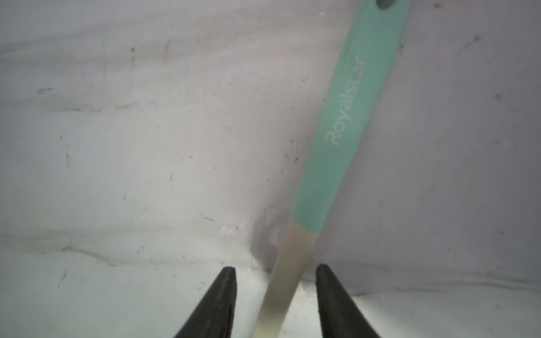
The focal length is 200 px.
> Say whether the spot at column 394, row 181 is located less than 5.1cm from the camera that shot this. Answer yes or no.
no
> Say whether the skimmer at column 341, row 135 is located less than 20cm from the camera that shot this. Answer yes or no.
yes
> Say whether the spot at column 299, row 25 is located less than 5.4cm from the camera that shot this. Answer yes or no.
no
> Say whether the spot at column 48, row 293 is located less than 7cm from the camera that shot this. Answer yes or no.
no
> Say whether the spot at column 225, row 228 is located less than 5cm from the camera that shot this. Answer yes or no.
no
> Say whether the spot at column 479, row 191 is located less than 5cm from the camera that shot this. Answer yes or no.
no
